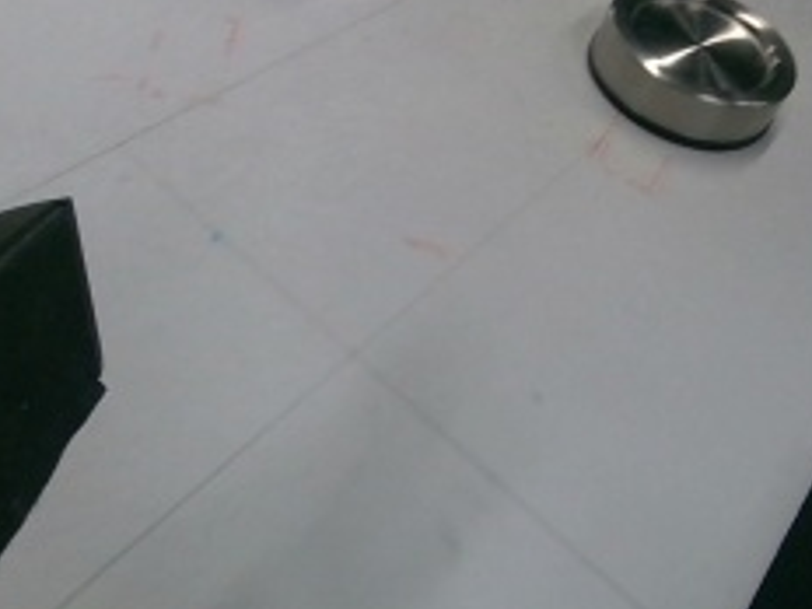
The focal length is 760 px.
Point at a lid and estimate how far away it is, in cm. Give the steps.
Location: (694, 57)
Endpoints: (607, 17), (775, 110)
Size in the image = √((775 − 607)² + (110 − 17)²) = 192 px
True size ≈ 6.6 cm
Distance from the camera = focal length × true size ÷ size in the image = 760 × 6.6 ÷ 192 = 26.1 cm
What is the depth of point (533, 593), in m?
0.162
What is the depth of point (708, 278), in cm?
22.9
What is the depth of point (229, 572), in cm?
15.1
